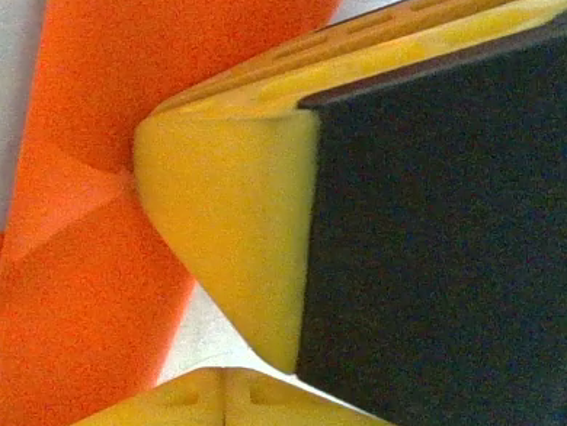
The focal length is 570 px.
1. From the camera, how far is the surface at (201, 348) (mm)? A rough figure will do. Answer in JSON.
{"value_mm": 115}
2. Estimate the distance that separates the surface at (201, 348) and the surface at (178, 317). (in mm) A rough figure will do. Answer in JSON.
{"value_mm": 12}
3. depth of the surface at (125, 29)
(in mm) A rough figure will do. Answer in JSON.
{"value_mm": 84}
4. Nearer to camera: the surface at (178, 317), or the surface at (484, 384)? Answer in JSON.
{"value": "surface at (484, 384)"}
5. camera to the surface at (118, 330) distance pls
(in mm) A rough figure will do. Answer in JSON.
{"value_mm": 97}
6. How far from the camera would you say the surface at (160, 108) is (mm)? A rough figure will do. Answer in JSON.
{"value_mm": 90}
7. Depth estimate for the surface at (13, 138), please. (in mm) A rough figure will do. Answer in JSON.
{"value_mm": 77}
